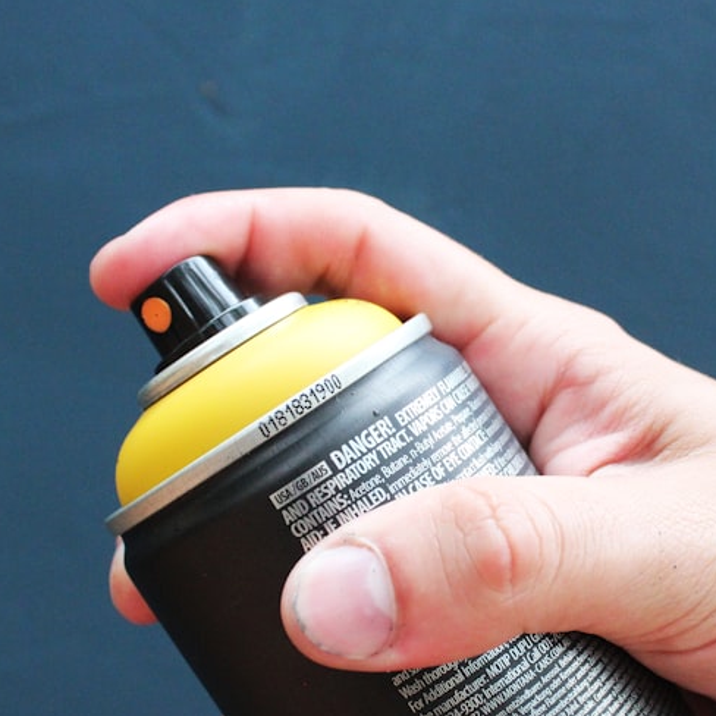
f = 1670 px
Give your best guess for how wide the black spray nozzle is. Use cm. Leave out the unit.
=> 1.4
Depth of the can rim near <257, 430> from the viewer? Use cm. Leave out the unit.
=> 27.8
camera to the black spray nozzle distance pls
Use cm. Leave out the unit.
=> 30.5
